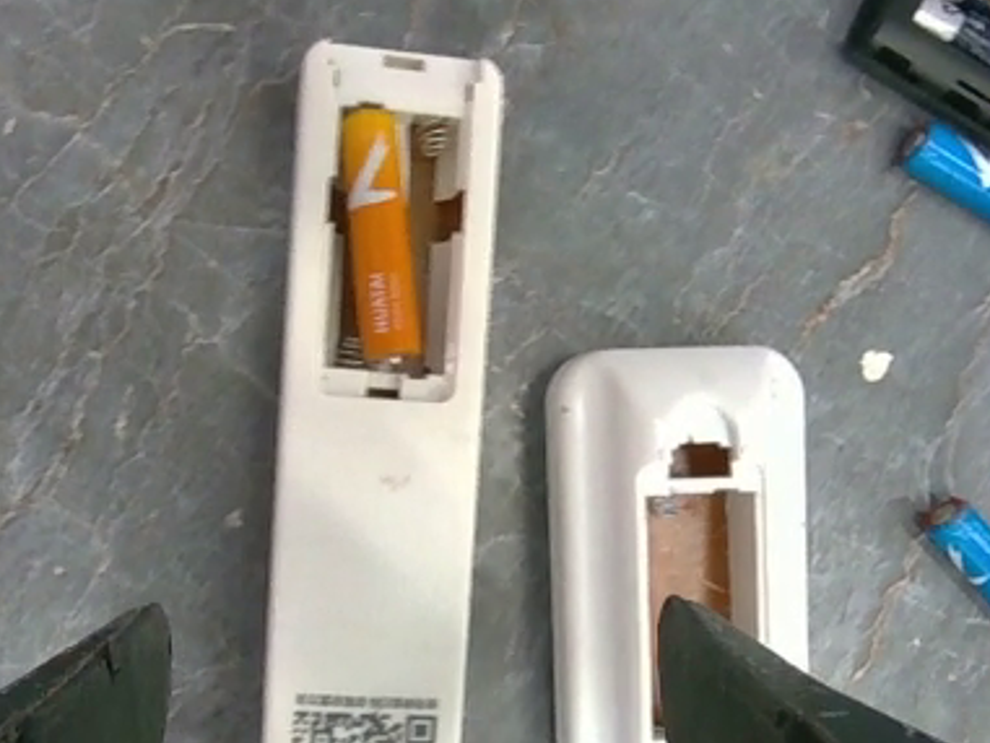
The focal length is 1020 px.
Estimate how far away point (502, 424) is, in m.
0.20
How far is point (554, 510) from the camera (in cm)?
19.5
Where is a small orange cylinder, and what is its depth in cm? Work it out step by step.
Pixel: (372, 175)
Endpoints: (363, 107), (396, 370)
Size in pixels = sqrt((396 - 363)^2 + (370 - 107)^2) = 265 px
Physical size: about 4.6 cm
Distance from the camera = focal length * physical size / size in pixels = 1020 * 4.6 / 265 = 17.7 cm
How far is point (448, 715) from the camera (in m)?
0.18
